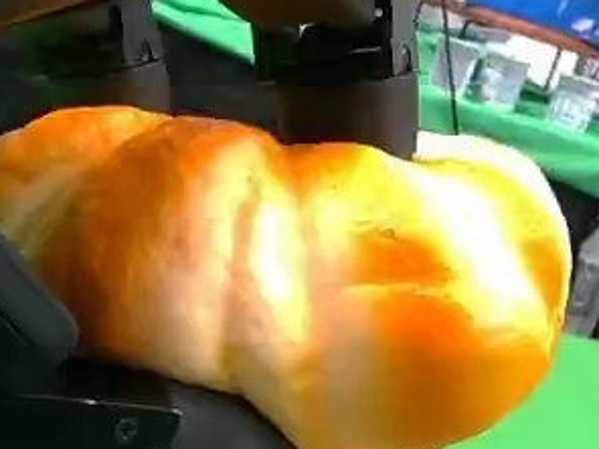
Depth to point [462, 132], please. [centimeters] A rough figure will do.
About 85cm.
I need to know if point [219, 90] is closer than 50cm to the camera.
No.
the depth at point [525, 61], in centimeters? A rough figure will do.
About 87cm.
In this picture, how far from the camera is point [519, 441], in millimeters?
About 400mm.
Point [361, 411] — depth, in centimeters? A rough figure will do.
About 11cm.
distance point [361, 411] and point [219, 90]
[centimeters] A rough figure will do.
About 74cm.
